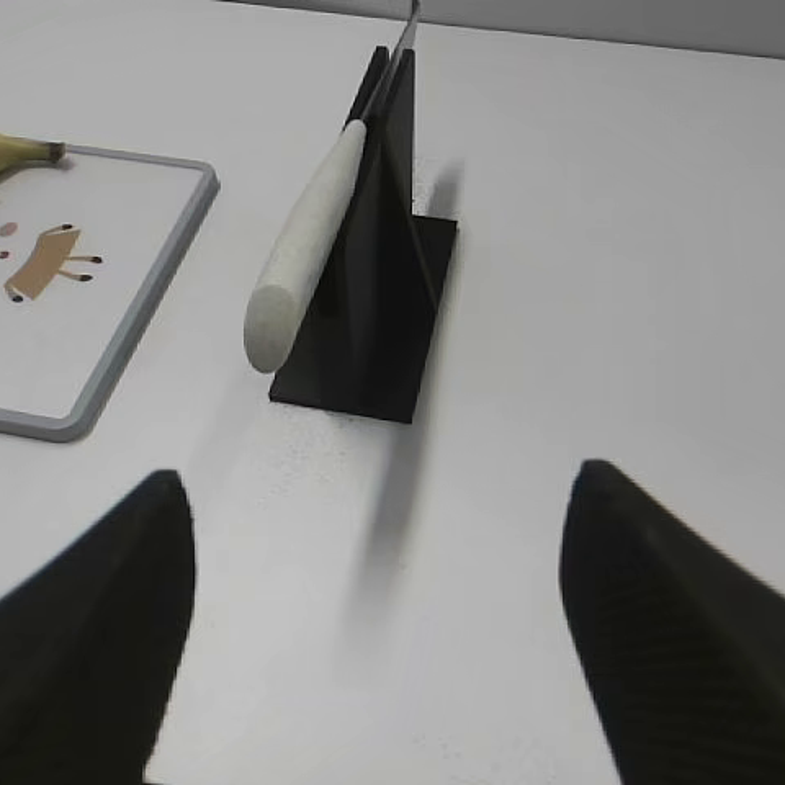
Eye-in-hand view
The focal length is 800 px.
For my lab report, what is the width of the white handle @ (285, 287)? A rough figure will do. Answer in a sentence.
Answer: A gripper closing on the white handle @ (285, 287) needs an opening of about 2 cm.
